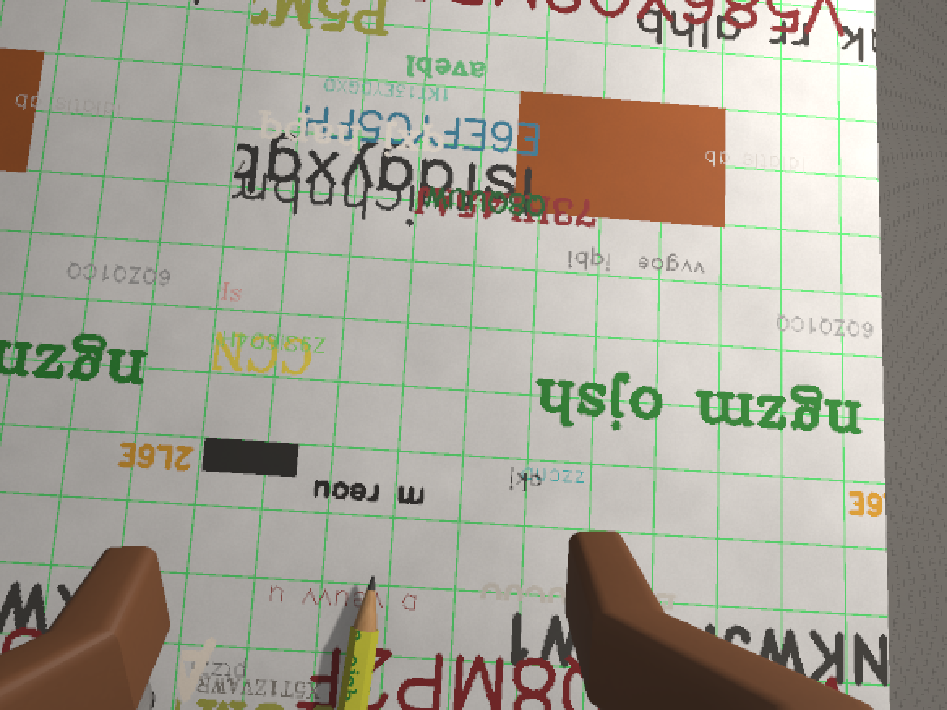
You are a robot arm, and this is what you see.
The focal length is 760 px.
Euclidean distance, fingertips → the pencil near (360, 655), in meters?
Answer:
Roughly 0.165 meters
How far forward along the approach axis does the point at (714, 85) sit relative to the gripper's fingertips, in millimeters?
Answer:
Roughly 230 millimeters
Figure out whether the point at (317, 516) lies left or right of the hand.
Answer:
Left
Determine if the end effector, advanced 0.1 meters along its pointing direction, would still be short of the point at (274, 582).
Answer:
Yes
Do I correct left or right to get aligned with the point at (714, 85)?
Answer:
Right
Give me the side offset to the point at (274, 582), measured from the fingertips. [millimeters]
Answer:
44 millimeters to the left
